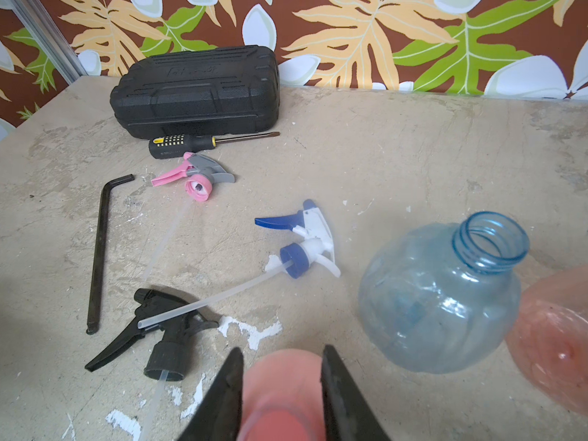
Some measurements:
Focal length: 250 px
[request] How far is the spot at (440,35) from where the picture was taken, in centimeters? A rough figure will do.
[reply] The spot at (440,35) appears at a camera distance of 38 centimeters.
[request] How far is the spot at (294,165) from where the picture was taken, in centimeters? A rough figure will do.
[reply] The spot at (294,165) appears at a camera distance of 34 centimeters.
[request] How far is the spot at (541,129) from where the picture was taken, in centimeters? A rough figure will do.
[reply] The spot at (541,129) appears at a camera distance of 35 centimeters.
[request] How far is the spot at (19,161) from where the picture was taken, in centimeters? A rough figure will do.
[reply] The spot at (19,161) appears at a camera distance of 38 centimeters.
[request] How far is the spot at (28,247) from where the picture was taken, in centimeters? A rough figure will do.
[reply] The spot at (28,247) appears at a camera distance of 29 centimeters.
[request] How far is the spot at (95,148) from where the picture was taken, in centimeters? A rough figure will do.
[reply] The spot at (95,148) appears at a camera distance of 39 centimeters.
